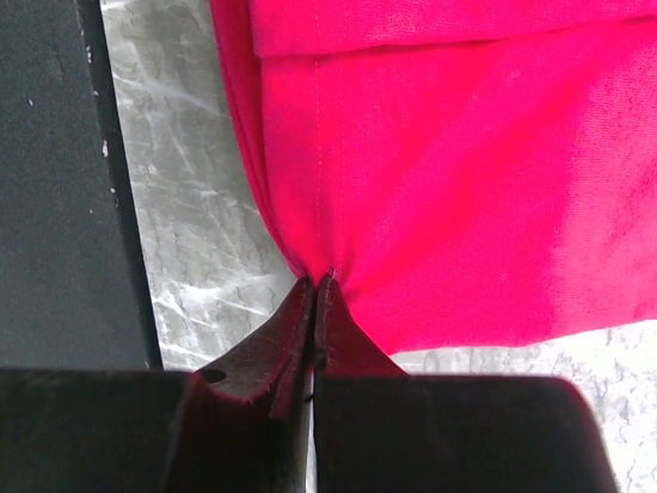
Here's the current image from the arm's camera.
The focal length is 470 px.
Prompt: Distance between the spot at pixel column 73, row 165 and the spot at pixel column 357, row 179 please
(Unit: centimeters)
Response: approx. 8.6 centimeters

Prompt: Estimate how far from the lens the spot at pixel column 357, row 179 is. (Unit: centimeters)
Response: approx. 13.7 centimeters

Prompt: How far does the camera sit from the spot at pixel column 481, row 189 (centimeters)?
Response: approx. 13.9 centimeters

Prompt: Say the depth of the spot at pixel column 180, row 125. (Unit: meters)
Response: approx. 0.138 meters

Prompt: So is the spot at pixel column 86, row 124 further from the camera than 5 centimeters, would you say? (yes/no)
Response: yes

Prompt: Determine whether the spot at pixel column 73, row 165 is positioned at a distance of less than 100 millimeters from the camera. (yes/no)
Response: no

